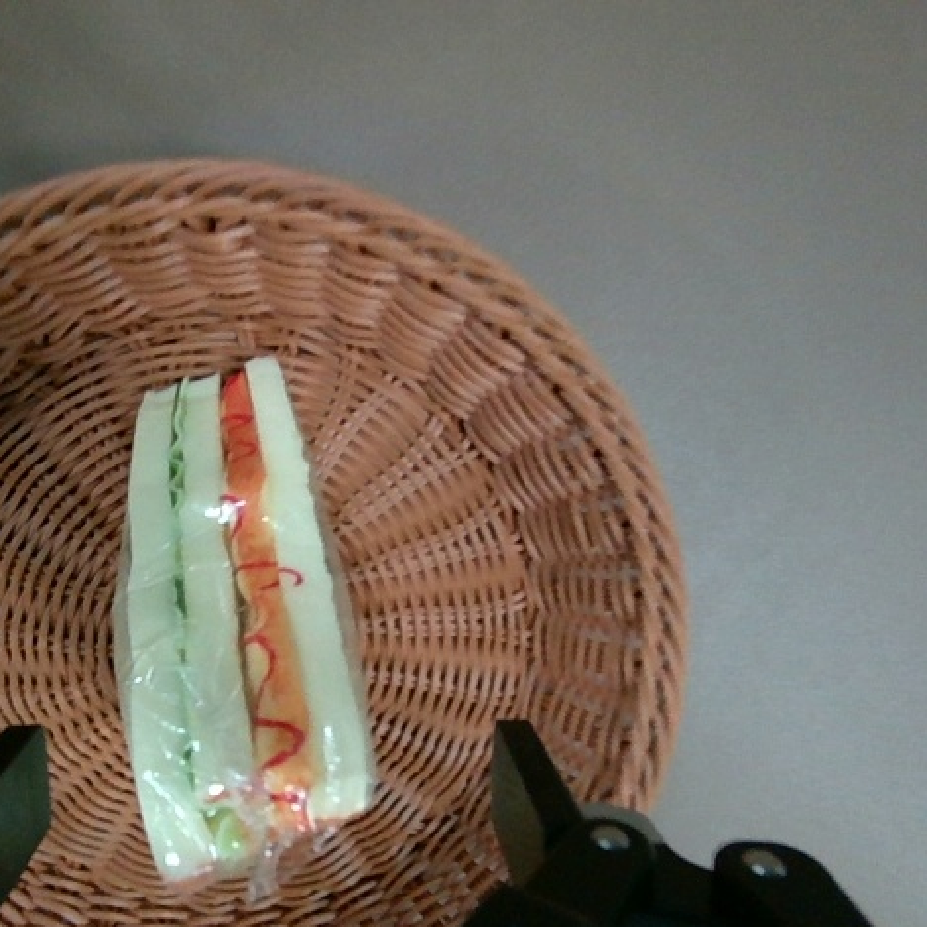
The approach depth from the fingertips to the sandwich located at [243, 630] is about 3.7 centimetres.
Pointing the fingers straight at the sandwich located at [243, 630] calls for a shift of 2.1 centimetres to the left and 0.8 centimetres up.
